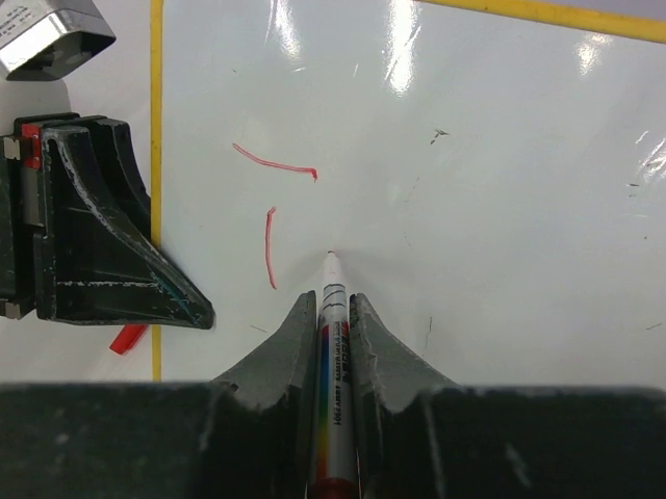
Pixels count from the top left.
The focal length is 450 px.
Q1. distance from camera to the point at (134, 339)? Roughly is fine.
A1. 360 millimetres.

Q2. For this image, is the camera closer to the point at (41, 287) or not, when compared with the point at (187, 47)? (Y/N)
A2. N.

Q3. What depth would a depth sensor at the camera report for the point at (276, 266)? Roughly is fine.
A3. 223 millimetres.

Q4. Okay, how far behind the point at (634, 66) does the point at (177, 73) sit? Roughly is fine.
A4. 61 millimetres.

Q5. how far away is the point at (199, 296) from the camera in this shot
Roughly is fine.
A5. 248 millimetres.

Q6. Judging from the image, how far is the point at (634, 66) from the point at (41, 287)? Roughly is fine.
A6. 272 millimetres.

